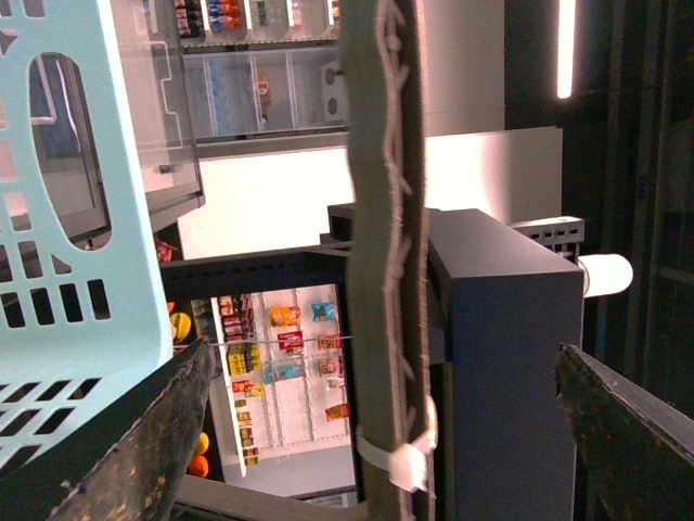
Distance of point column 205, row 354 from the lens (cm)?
About 9.3 cm
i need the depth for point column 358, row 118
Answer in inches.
About 3.3 in
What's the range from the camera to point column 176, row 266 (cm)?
About 68.3 cm
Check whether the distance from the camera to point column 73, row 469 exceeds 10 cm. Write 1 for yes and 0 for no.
0
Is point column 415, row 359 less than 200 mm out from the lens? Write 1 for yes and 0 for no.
1
